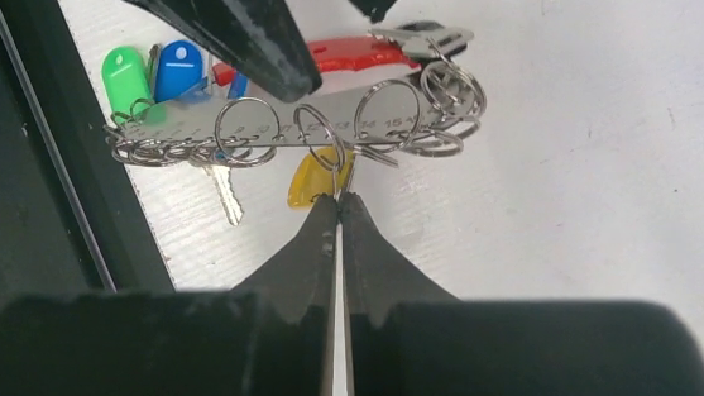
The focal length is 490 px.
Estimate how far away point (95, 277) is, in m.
0.25
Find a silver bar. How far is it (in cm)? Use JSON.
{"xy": [273, 127], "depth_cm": 16.6}
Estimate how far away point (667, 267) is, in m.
0.25
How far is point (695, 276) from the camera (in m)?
0.25
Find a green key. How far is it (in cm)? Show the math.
Position in the image: (124, 76)
Edge pixels: (105, 89), (147, 77)
Span in pixels = sqrt((147 - 105)^2 + (89 - 77)^2) = 44 px
Physical span: about 2.2 cm
Distance = focal length * physical span / span in pixels = 490 * 2.2 / 44 = 24.5 cm
